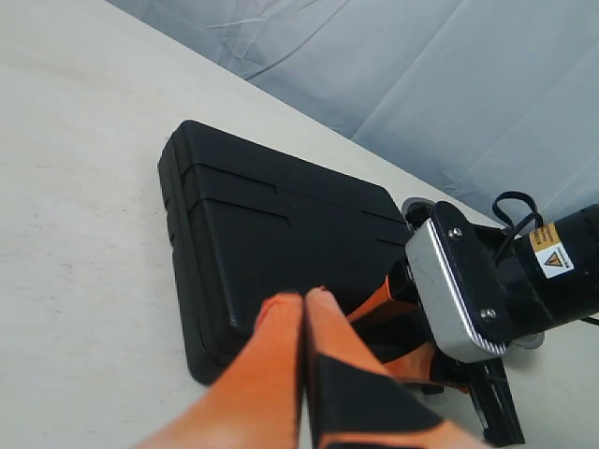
lens-to-spot at pixel (270, 197) distance (metres) = 0.375
the spot at pixel (226, 218) distance to camera (metres) = 0.326
depth reading for the spot at pixel (72, 273) (metres) = 0.296
the spot at pixel (123, 299) → the spot at pixel (226, 218) length (metres) = 0.086
estimated depth of the spot at pixel (80, 121) (metres) = 0.403
